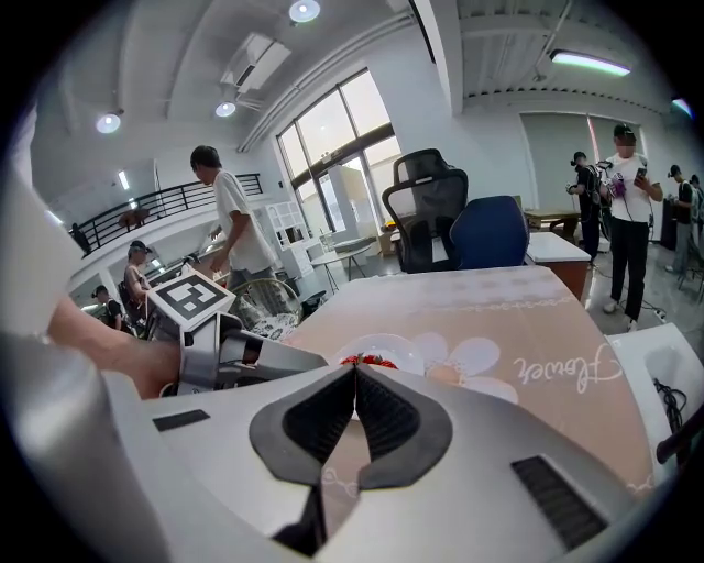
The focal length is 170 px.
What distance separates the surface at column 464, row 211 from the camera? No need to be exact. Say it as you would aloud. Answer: Eighty-three centimetres.
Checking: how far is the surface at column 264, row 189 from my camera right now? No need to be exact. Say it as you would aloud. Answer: Four hundred seventy-two centimetres.
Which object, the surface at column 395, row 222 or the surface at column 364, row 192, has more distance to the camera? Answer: The surface at column 364, row 192.
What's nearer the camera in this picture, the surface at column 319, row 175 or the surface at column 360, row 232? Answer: The surface at column 360, row 232.
